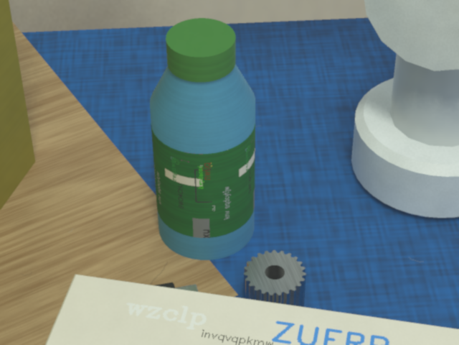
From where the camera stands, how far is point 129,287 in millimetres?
427

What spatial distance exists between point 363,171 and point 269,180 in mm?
50

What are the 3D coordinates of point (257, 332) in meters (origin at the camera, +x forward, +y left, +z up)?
(0.409, -0.011, -0.061)

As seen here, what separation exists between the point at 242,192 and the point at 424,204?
94mm

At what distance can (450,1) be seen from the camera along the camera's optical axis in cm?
46.1

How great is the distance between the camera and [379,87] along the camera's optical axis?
56.4 centimetres

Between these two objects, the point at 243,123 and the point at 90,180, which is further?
the point at 90,180

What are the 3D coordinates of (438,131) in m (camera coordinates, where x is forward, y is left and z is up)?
(0.521, -0.101, 0.020)

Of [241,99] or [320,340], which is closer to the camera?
[320,340]

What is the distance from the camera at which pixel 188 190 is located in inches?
19.27

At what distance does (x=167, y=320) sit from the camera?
414 mm

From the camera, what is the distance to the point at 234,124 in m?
0.47

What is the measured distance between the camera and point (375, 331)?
0.41m

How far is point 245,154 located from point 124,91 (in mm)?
155

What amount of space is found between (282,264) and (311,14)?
50.1 centimetres

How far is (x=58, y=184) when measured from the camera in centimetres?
56.0

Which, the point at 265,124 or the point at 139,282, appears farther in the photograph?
the point at 265,124
